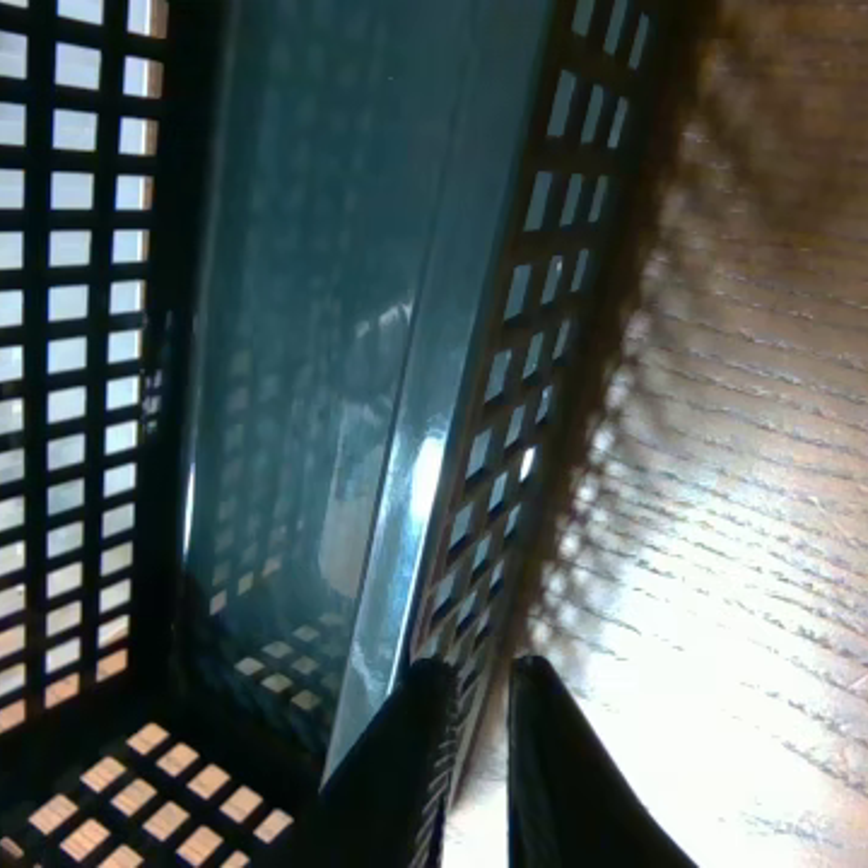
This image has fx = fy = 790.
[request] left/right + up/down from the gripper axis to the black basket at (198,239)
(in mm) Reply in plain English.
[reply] That's 71 millimeters to the left and 33 millimeters up.
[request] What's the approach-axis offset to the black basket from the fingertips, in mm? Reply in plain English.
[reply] That'd be 126 millimeters.
